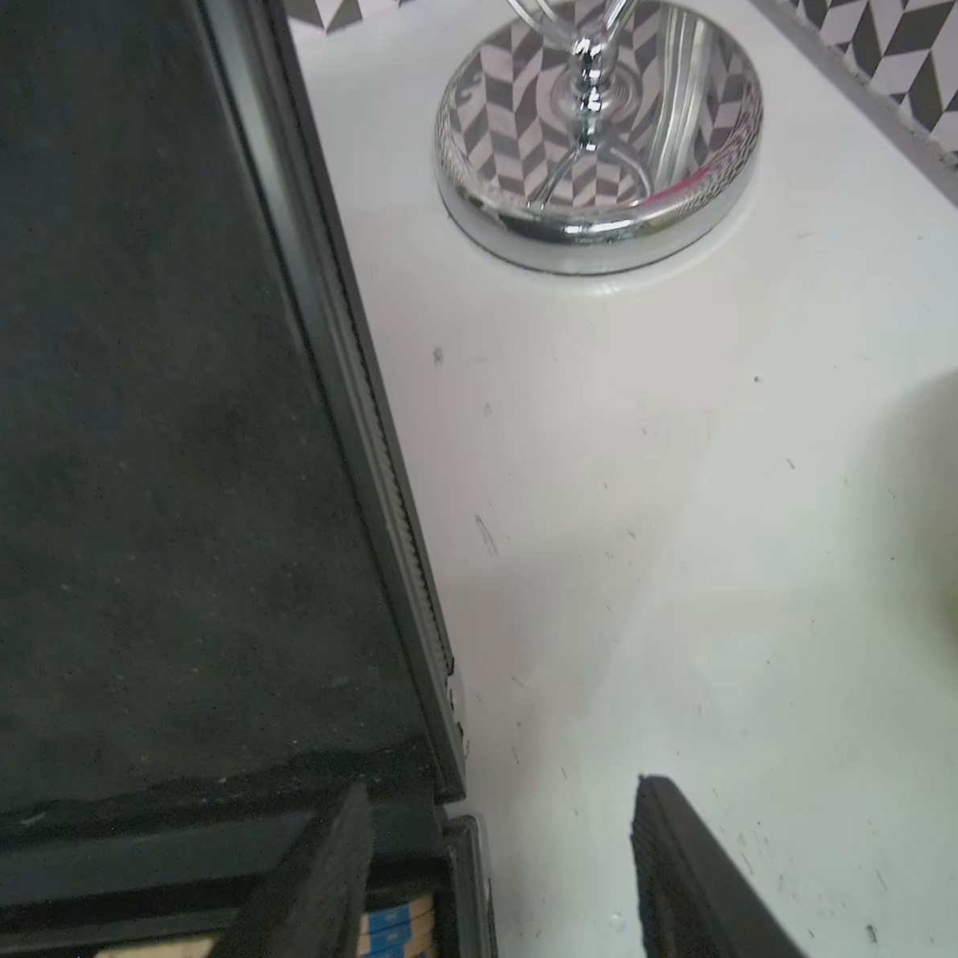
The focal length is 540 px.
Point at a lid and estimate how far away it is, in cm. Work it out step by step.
Position in the image: (599, 119)
Edge pixels: (436, 136), (759, 136)
Size in the image = 759 - 436 = 323 px
Actual size: about 14.9 cm
Distance = focal length * actual size / size in the image = 540 * 14.9 / 323 = 24.9 cm
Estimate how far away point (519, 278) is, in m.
0.247
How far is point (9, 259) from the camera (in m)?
0.075
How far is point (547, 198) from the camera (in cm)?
25.3
